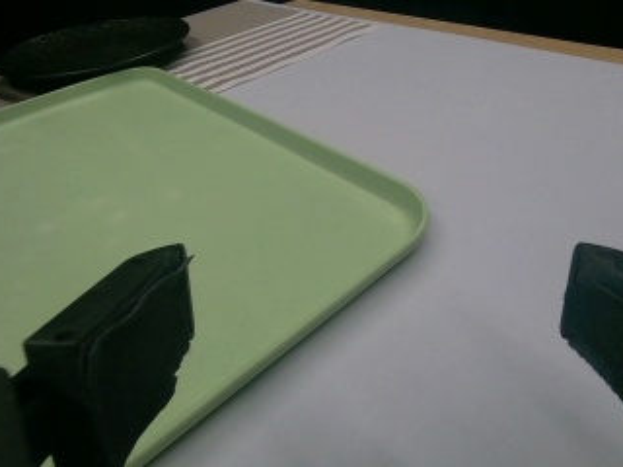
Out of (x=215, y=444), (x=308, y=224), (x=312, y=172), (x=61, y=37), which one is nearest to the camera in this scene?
(x=215, y=444)

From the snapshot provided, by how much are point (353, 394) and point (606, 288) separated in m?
0.106

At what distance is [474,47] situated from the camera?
42.0 cm

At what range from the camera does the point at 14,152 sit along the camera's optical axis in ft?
1.124

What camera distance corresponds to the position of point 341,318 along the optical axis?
18.7cm

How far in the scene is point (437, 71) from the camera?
384mm

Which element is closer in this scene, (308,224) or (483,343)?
(483,343)

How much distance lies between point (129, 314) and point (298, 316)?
122 millimetres

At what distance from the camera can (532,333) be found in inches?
6.67

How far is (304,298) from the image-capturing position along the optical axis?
0.192 m

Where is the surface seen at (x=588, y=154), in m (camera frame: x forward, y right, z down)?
(0.260, 0.179, -0.051)

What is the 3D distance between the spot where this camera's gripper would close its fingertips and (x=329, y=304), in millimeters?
70

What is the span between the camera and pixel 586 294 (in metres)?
0.081

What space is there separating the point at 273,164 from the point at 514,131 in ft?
0.560

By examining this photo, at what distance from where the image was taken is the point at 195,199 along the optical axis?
26.2cm

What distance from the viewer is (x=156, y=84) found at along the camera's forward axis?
416mm

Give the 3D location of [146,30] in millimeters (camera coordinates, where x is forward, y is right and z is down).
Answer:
(535, -202, -252)

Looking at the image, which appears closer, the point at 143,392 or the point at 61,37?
the point at 143,392

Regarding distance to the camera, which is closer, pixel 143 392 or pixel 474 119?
pixel 143 392

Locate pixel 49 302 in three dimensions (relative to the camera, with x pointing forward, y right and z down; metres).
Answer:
(0.211, -0.125, 0.033)

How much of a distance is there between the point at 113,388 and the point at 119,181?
0.827 feet

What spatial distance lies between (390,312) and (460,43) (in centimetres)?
36.2

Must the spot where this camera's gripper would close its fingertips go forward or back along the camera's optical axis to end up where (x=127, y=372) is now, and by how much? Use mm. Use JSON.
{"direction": "back", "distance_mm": 45}

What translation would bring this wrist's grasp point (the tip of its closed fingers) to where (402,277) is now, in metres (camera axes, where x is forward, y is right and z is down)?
(0.090, 0.028, 0.015)

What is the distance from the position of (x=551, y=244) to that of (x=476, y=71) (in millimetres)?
230

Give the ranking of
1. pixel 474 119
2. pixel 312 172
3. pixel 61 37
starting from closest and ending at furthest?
pixel 312 172 → pixel 474 119 → pixel 61 37

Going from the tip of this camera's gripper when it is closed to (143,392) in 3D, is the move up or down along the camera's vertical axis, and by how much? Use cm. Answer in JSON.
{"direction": "down", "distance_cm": 2.0}
